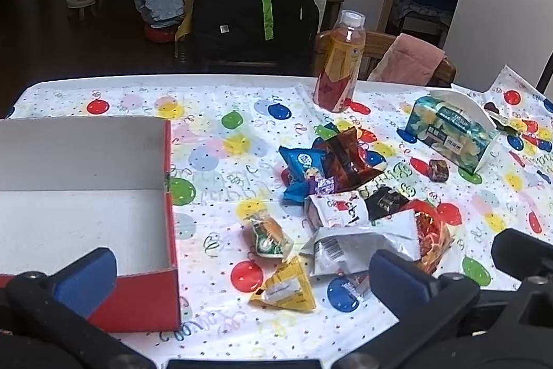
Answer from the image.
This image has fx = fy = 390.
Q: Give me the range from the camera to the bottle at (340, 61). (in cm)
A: I'd estimate 65.1cm.
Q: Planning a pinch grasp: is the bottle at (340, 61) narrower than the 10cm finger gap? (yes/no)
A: Yes.
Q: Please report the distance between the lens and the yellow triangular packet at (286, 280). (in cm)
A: 36.9cm.
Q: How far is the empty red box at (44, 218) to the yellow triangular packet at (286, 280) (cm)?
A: The distance is about 29.6cm.
